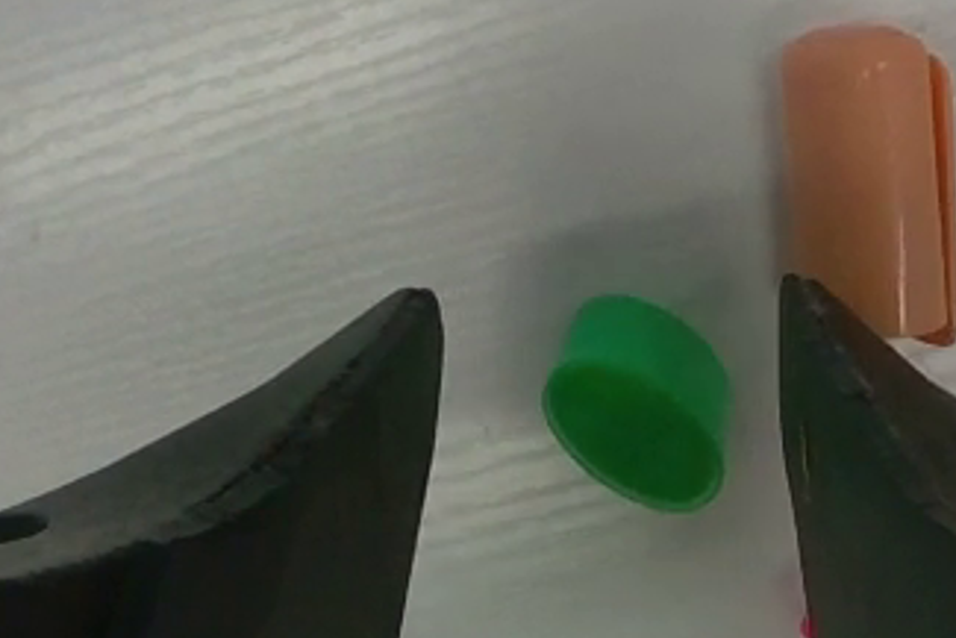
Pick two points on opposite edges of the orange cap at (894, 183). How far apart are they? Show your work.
Physical size ≈ 2.2 cm
Edges: (790, 188), (954, 181)
Size in pixels = √((954 − 790)² + (188 − 181)²) = 164 px
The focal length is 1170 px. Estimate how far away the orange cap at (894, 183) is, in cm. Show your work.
Distance from the camera = focal length × physical size / size in pixels = 1170 × 2.2 / 164 = 15.7 cm
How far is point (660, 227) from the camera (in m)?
0.172
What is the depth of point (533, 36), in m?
0.169
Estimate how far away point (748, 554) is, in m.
0.178
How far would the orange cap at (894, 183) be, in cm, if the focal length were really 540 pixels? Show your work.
Distance from the camera = focal length × physical size / size in pixels = 540 × 2.2 / 164 = 7.2 cm
